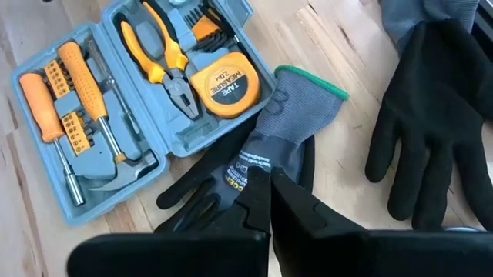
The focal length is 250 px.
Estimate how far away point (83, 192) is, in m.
0.26
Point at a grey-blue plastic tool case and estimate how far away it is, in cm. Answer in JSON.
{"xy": [166, 134], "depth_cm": 24.7}
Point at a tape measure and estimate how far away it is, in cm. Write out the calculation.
Location: (226, 83)
Endpoints: (204, 102), (255, 70)
Apparent size = sqrt((255 - 204)^2 + (102 - 70)^2) = 60 px
True size ≈ 5.7 cm
Distance from the camera = focal length * true size / apparent size = 250 * 5.7 / 60 = 23.8 cm
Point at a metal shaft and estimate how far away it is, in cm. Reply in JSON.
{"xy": [71, 178], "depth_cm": 25.6}
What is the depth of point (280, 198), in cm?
7.9
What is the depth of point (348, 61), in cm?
25.1
